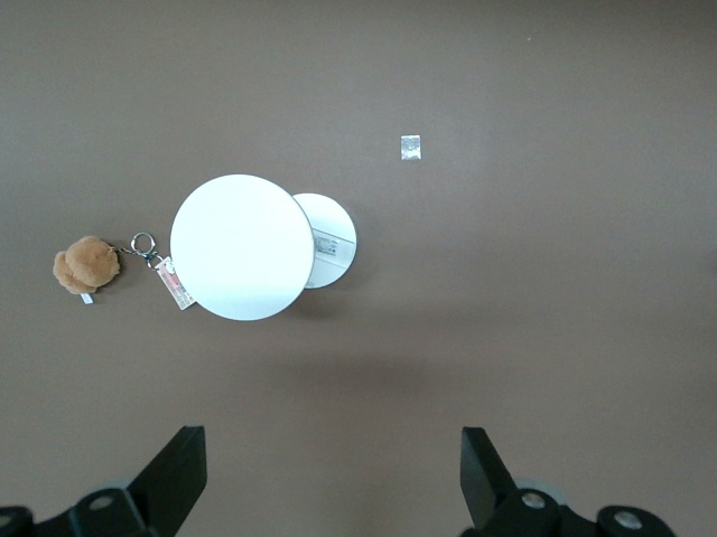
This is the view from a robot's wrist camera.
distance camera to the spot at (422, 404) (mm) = 589
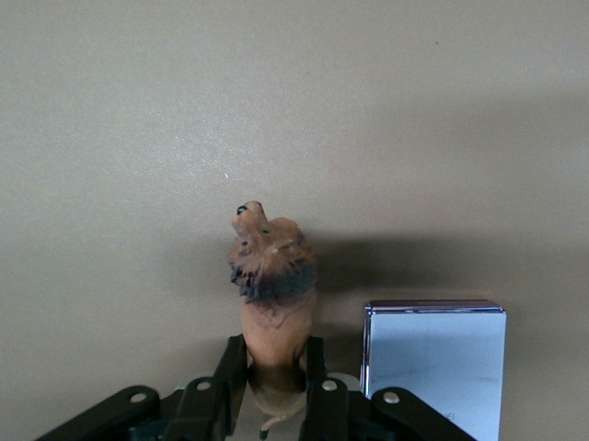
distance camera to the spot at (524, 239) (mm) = 196
